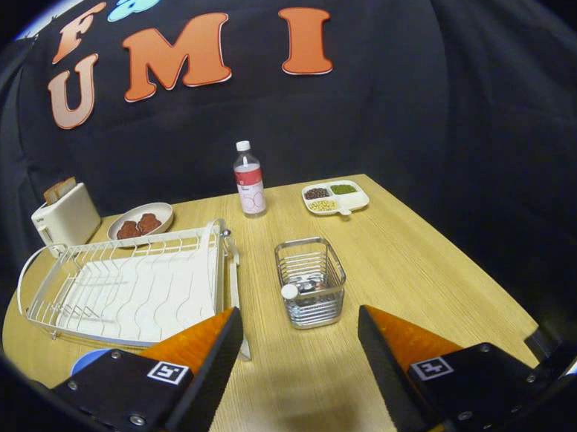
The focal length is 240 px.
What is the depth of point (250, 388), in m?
0.19
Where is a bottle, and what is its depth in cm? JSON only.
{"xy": [250, 182], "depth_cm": 51.5}
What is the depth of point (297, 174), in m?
0.78
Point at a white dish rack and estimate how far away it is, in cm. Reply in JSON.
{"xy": [126, 284], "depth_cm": 34.7}
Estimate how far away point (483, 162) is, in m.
0.60
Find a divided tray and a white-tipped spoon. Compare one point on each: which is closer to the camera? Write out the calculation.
Divided tray: pixel (336, 197), depth ≈ 56.4 cm
White-tipped spoon: pixel (290, 292), depth ≈ 25.1 cm
Depths: 25.1 < 56.4
Closer: white-tipped spoon
